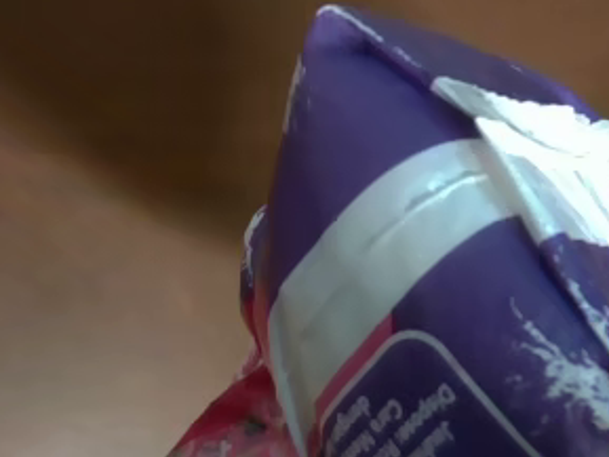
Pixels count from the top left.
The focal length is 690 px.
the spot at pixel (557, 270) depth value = 6 centimeters
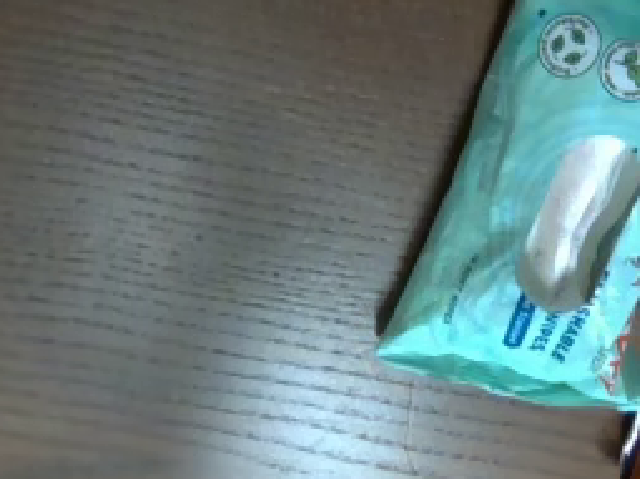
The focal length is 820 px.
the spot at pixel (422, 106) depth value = 22 centimeters
